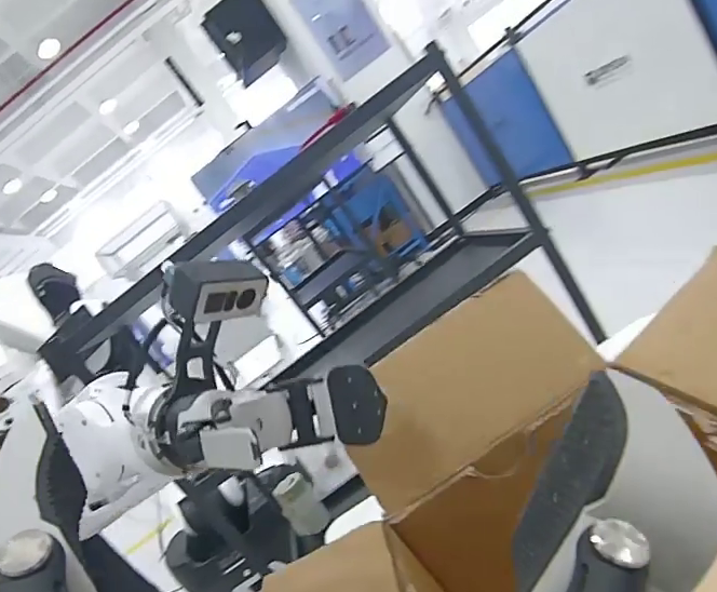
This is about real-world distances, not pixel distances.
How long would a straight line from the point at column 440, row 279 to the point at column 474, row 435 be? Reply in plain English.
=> I get 573mm.
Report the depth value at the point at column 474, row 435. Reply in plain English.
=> Maybe 444mm.
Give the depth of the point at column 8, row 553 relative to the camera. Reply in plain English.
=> 72mm or so.
